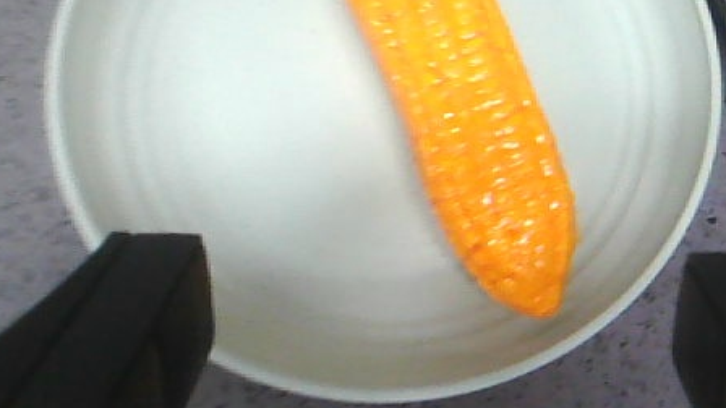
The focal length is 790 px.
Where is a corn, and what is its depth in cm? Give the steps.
Position in the image: (457, 96)
Opposite edges: (406, 128), (528, 76)
Size in pixels = √((528 − 406)² + (128 − 76)²) = 133 px
True size ≈ 3.8 cm
Depth = focal length × true size ÷ size in pixels = 790 × 3.8 ÷ 133 = 22.6 cm
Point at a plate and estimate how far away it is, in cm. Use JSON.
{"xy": [174, 89], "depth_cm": 24.8}
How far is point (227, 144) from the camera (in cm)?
24.5
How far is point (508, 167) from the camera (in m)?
0.217
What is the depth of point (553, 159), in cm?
22.0
